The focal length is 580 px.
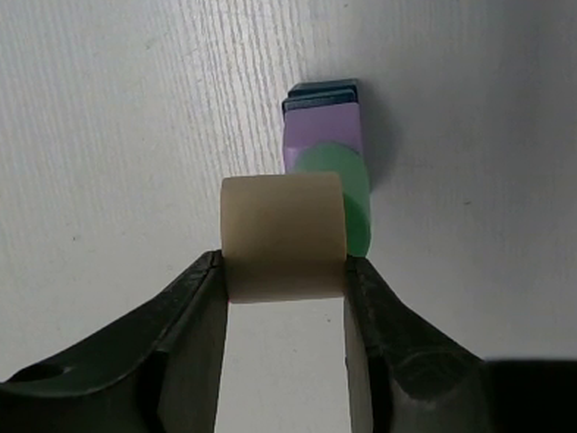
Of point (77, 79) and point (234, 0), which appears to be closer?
point (234, 0)

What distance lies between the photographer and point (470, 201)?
11.06 inches

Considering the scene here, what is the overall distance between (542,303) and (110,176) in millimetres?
233

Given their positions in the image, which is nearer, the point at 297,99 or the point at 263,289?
the point at 263,289

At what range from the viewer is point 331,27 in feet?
0.864

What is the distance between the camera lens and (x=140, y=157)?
0.296m

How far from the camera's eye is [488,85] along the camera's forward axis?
26.2cm

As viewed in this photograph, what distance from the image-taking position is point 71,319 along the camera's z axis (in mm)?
333

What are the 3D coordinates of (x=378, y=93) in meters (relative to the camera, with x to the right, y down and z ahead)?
(0.042, -0.058, 0.270)

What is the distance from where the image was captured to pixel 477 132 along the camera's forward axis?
270mm

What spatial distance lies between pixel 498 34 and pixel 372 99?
6.3 centimetres

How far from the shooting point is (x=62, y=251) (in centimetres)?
31.9

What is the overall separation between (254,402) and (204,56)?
19.4 centimetres

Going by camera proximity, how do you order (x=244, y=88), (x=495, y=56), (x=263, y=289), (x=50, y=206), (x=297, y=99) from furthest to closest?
(x=50, y=206), (x=244, y=88), (x=495, y=56), (x=297, y=99), (x=263, y=289)

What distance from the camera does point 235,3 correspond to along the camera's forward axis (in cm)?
26.6

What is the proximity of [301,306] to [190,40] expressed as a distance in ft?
0.483

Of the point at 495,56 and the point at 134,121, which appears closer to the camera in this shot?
the point at 495,56

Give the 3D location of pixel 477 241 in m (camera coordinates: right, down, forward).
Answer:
(0.095, 0.012, 0.287)

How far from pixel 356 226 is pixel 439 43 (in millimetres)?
129

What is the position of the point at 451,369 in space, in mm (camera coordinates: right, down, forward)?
(22, 20, 76)

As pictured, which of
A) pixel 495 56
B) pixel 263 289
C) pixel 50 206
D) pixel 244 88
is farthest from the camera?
pixel 50 206

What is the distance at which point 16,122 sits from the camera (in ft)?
0.979

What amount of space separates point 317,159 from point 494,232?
12.6 centimetres
